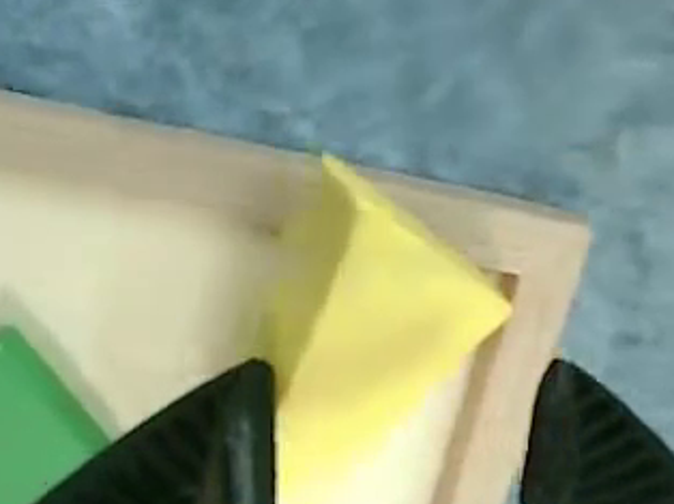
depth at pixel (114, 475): 0.102 meters
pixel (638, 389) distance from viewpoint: 0.168 meters
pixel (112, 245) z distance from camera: 0.152 meters
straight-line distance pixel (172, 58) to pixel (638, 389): 0.096 meters
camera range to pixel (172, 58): 0.145 meters
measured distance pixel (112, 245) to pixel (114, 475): 0.057 meters
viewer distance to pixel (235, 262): 0.154 meters
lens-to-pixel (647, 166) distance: 0.154 meters
